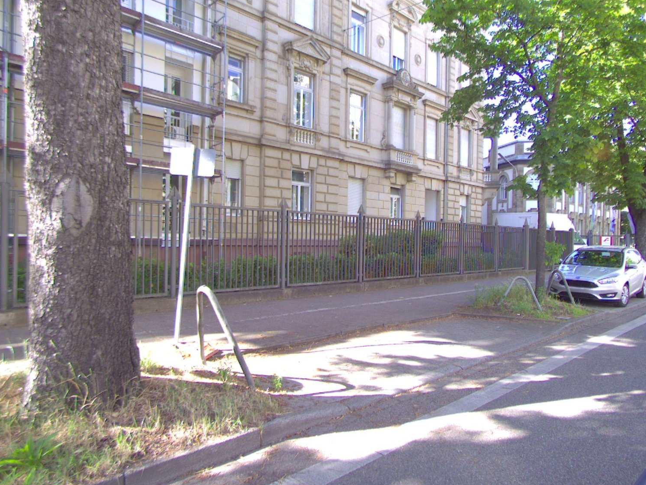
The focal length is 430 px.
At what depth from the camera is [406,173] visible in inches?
865

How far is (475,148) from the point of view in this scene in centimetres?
2614

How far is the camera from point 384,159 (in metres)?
20.7

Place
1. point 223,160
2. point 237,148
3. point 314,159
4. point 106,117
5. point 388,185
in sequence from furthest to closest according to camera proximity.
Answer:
point 388,185 → point 314,159 → point 237,148 → point 223,160 → point 106,117

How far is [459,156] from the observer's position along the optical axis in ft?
82.1

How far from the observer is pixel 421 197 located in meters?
22.9

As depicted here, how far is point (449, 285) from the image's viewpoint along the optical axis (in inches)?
501

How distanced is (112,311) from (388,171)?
51.6 feet

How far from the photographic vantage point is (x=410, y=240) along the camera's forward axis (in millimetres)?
14747

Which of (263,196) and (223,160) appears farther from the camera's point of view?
(263,196)

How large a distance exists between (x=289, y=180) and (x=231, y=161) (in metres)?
2.37

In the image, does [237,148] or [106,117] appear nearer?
[106,117]

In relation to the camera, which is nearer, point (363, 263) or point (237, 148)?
point (363, 263)

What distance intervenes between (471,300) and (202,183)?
944 cm

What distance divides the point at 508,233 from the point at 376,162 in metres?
6.70

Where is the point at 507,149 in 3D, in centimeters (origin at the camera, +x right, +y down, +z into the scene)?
(1613, -783, 3708)

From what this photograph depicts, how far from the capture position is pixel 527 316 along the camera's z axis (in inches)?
328

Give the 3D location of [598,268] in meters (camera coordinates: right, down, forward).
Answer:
(7.06, 0.65, 10.88)

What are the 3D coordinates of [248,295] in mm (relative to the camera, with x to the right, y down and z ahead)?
(-1567, 1063, 9033)

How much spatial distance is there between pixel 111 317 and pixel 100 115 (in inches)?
191

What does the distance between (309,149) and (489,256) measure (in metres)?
8.10

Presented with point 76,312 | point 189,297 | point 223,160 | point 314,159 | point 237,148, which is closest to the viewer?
point 76,312

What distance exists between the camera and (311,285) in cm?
1028
